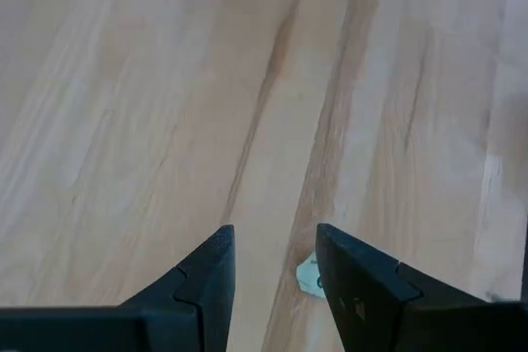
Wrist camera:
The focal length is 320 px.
How far is the sachet at x=307, y=276 in front of your fingers, counting only the direction they point? Give it in inches. Format: JSON
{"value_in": 3.3}

Side of the sachet at x=307, y=276 with respect to the end effector: left or right? Format: JSON
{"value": "right"}

Measure how far the sachet at x=307, y=276 sits above or below the gripper's centerline in the wrist view. Give it in inches. Format: JSON Use signs: + is down.
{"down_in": 3.1}

